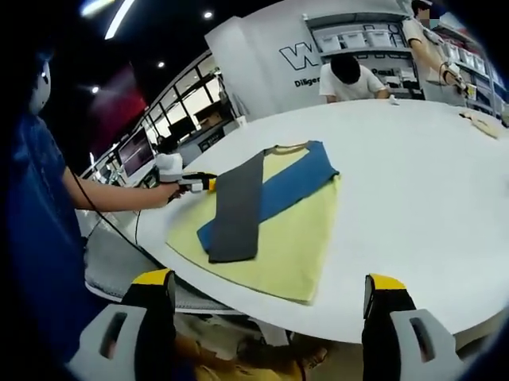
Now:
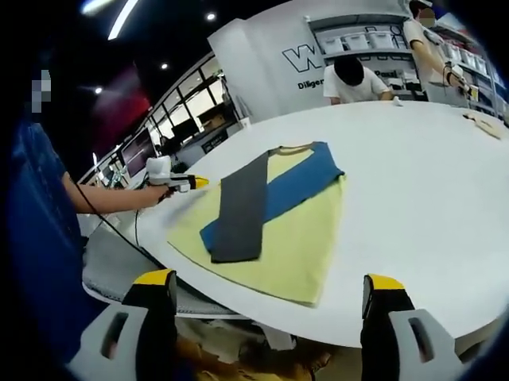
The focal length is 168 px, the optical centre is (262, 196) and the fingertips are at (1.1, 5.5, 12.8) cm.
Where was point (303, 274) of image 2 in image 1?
[298, 272]
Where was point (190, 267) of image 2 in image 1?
[189, 267]
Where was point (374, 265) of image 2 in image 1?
[370, 264]
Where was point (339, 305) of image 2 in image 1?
[335, 303]
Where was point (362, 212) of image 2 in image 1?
[356, 211]
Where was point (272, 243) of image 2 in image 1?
[268, 242]
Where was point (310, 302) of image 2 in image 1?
[306, 300]
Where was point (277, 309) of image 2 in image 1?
[274, 307]
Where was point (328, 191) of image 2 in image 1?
[323, 191]
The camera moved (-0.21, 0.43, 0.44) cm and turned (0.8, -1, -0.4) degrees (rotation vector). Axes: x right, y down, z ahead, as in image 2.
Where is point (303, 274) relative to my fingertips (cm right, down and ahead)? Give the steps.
In image 1: (298, 272)
Lens distortion: small
Without the rotation = (298, 272) rotated by (-0.8, 1, 0.4) degrees = (301, 275)
Shift in x = 301 − 303 = -2 px, too small to triangulate
Depth by eye ≈ 18.9 cm
Right of the camera ≈ 5.0 cm
Down from the camera ≈ 9.7 cm
From the fingertips = (right, down, depth) − fingertips = (5.0, 9.7, 18.9) − (1.1, 5.5, 12.8) = (3.9, 4.2, 6.1) cm
Is that point where the fingertips would close? no
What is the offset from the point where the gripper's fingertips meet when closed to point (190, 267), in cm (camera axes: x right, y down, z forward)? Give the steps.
In image 1: (189, 267)
Lens distortion: too large to triangulate
Depth by eye ≈ 26.9 cm
Right of the camera ≈ -13.4 cm
Down from the camera ≈ 13.2 cm
From the fingertips = (right, down, depth) − fingertips = (-13.4, 13.2, 26.9) − (1.1, 5.5, 12.8) = (-14.5, 7.7, 14.1) cm
Is that point where the fingertips would close? no
